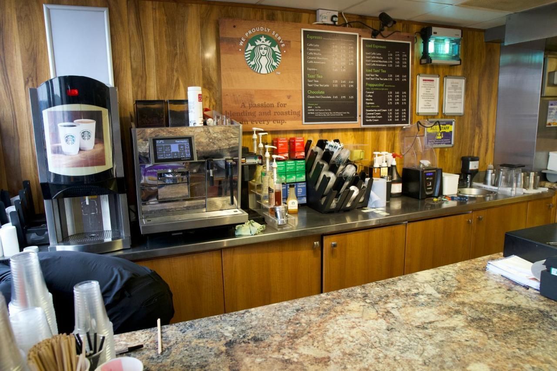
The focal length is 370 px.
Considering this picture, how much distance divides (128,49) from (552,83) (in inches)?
147

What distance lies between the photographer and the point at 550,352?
101 cm

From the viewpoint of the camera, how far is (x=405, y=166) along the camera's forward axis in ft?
10.9

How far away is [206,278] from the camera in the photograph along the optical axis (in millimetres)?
2104

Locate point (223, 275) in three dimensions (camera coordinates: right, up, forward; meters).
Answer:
(-0.32, -0.52, 2.14)

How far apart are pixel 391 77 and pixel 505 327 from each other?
8.17 feet

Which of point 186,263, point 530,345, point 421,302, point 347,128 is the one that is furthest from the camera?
point 347,128

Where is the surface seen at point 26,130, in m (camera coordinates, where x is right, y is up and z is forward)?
(-1.51, 0.33, 2.20)

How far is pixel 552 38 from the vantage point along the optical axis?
267 centimetres

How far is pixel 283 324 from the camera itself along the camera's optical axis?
1168 mm

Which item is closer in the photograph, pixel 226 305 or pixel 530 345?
pixel 530 345

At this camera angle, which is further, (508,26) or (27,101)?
(508,26)

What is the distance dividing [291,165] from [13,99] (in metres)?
1.77

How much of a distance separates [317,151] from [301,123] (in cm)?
30

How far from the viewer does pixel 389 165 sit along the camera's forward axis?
311 centimetres

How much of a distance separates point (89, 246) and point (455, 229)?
8.26 ft

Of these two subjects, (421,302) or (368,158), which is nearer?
(421,302)

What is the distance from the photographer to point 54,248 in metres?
1.81

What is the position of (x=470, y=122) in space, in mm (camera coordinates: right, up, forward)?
(1908, 624, 3652)

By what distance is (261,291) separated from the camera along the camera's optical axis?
2250mm

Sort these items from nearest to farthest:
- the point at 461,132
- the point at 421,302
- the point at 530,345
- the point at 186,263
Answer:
the point at 530,345
the point at 421,302
the point at 186,263
the point at 461,132

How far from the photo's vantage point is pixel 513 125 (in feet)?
12.0

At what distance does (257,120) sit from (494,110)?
2619 mm
